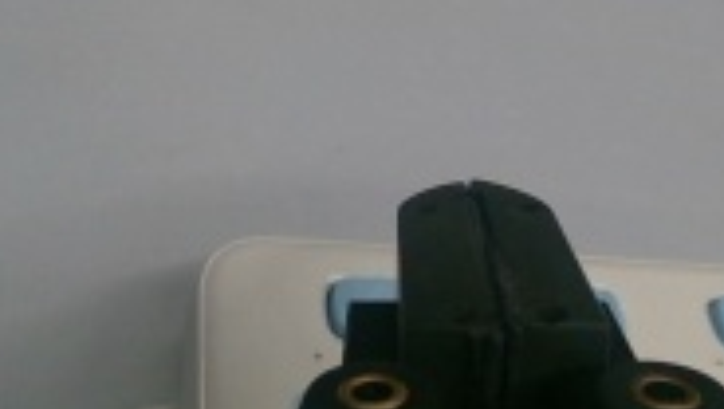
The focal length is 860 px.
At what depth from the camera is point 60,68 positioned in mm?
208

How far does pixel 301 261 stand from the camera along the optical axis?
0.523 ft

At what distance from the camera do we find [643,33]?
0.282 meters

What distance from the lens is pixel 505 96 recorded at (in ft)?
0.806

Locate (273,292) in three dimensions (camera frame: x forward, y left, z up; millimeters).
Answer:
(154, 16, -16)

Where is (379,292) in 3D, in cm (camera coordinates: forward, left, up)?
(15.9, -0.3, -1.6)

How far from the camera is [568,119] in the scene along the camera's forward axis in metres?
0.248

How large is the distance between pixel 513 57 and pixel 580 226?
6.1 cm

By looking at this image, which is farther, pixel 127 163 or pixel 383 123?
pixel 383 123

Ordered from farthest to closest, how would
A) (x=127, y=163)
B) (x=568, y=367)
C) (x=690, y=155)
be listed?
(x=690, y=155)
(x=127, y=163)
(x=568, y=367)

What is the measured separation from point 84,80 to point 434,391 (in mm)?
161

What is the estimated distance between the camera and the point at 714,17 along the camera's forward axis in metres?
0.300

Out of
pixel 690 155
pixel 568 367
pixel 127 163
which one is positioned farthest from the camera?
pixel 690 155

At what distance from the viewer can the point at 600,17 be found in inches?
11.03

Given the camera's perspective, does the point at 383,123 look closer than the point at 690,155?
Yes

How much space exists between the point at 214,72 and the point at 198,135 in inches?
0.84

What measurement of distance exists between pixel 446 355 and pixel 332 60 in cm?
16.5

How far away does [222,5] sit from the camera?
0.234 m

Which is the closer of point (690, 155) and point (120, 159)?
point (120, 159)

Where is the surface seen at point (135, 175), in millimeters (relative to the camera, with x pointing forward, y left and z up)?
(196, 51, 7)

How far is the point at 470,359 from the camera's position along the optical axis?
0.079 metres

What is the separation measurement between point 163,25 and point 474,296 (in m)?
0.164

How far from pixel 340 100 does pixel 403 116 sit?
0.058ft
